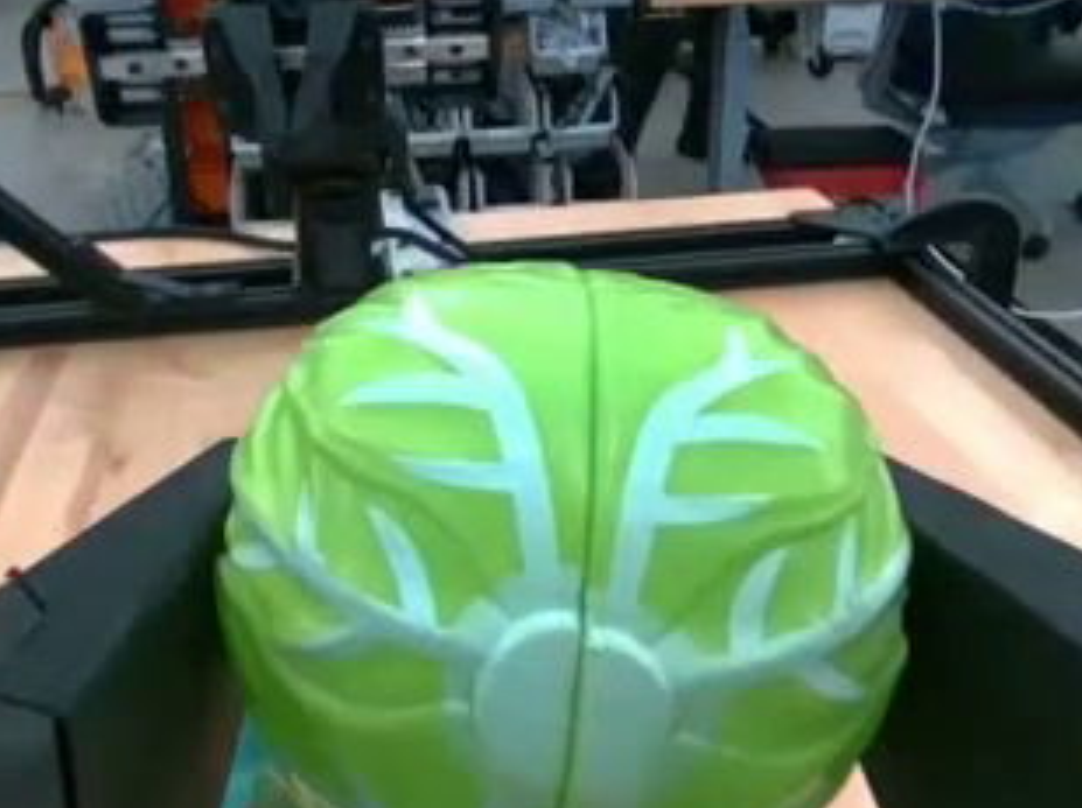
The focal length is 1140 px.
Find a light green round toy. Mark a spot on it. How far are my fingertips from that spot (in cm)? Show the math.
Where the fingertips would meet: pixel (528, 483), depth ≈ 10.9 cm
Light green round toy: pixel (565, 564), depth ≈ 7.5 cm
Forward = object depth - fingertip depth = 7.5 - 10.9 = -3.4 cm
Right of the fingertips ≈ -0.1 cm
Down from the fingertips ≈ 0.0 cm
Straight-line distance = sqrt(forward^2 + right^2 + down^2) = sqrt((-3.4)^2 + (-0.1)^2 + 0.0^2) = 3.4 cm
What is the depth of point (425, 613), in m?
0.07
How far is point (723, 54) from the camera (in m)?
2.89
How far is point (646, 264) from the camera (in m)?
0.79
